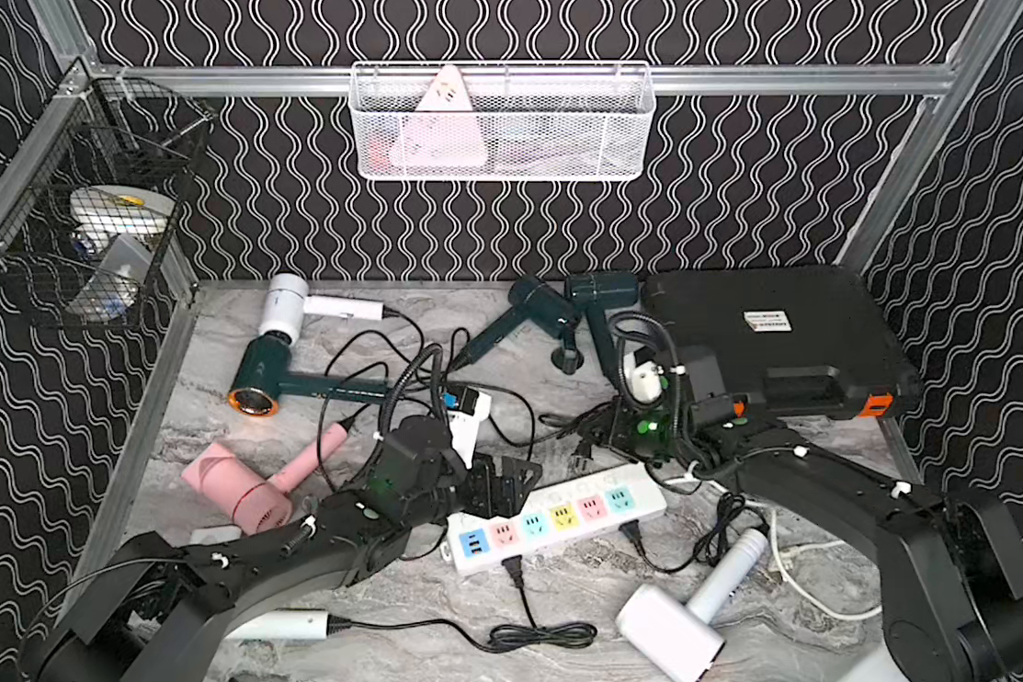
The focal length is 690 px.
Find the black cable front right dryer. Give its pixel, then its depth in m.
(714, 541), 0.923 m
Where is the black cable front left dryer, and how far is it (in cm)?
(538, 632), 83.6 cm
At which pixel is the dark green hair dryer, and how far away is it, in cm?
(535, 301), 113.8 cm
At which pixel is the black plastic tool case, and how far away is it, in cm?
(814, 330), 107.5 cm
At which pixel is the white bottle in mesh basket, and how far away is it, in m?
(123, 268), 0.810 m
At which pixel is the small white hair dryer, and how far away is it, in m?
(286, 300), 1.138 m
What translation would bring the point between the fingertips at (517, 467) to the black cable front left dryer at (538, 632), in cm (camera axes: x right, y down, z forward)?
2.3, 19.8, -2.3
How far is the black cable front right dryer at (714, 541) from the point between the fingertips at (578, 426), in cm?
24.0
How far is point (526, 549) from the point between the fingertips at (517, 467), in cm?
12.4
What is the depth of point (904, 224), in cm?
109.0
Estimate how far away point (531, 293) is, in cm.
114.2
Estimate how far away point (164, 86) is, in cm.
93.9
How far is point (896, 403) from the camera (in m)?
1.018
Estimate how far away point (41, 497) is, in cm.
86.7
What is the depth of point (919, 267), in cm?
103.7
